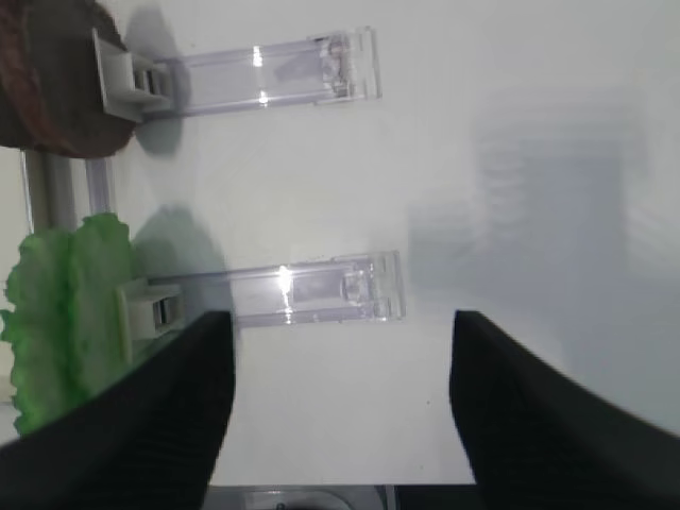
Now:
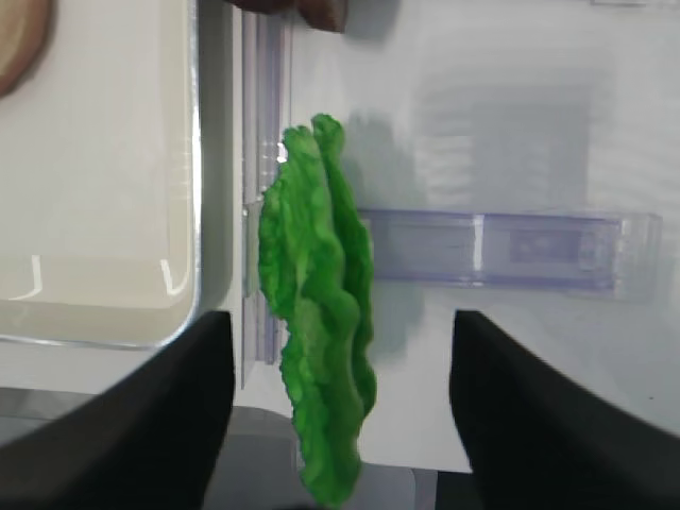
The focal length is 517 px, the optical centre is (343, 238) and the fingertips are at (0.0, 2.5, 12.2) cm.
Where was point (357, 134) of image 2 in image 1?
[166, 221]
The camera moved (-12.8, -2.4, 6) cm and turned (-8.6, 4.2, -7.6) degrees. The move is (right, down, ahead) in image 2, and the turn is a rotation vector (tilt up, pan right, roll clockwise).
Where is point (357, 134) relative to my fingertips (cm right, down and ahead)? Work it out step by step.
Match in image 1: (166, 221)
Lens distortion: small
Corrected for the turn = (166, 221) rotated by (8.6, -4.2, 7.6) degrees = (128, 114)
Parallax in x = 128 − 357 = -229 px
Pixels from centre = 128 − 343 = -215 px
Depth = (focal length × move right − pixels from centre × move ahead) ÷ parallax = (517 × (-12.8) − (-215) × 6) ÷ (-229) = (-6617.6 − (-1290)) ÷ (-229) = -5327.6 ÷ (-229) = 23.3 cm
Right of the camera = (x − centre x) × depth ÷ focal length = (357 − 343) × 23.3 ÷ 517 = 0.6 cm
Down from the camera = (y − centre y) × depth ÷ focal length = (134 − 238) × 23.3 ÷ 517 = -4.7 cm
From the fingertips = (right, down, depth) − fingertips = (0.6, -4.7, 23.3) − (0.0, 2.5, 12.2) = (0.6, -7.2, 11.1) cm
Between the fingers? no
